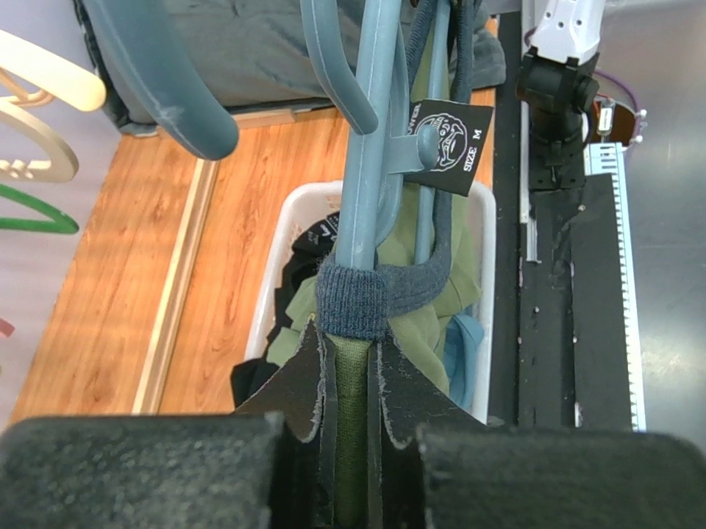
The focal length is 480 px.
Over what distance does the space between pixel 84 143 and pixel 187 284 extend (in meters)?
0.357

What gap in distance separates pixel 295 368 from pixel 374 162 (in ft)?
0.183

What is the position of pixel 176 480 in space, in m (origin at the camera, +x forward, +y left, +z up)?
(0.031, 0.012, -0.014)

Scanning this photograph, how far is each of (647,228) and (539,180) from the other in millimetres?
144

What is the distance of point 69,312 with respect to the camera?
2.583 ft

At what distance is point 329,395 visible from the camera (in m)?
0.088

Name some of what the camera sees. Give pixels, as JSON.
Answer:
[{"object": "darker blue-grey ribbed band", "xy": [368, 303]}, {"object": "black size tag", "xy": [447, 138]}]

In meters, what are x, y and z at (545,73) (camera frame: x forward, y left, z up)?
(0.546, -0.221, 0.220)

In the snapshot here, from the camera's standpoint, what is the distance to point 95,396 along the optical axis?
70.5 cm

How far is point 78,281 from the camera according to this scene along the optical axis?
0.811 meters

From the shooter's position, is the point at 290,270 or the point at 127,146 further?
the point at 127,146

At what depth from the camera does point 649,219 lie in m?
0.580

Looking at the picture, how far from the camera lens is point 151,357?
2.222 ft

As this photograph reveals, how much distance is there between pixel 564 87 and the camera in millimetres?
543

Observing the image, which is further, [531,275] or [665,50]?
[665,50]

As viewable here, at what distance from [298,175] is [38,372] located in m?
0.517

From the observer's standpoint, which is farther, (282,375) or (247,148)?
(247,148)

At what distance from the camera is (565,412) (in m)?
0.519
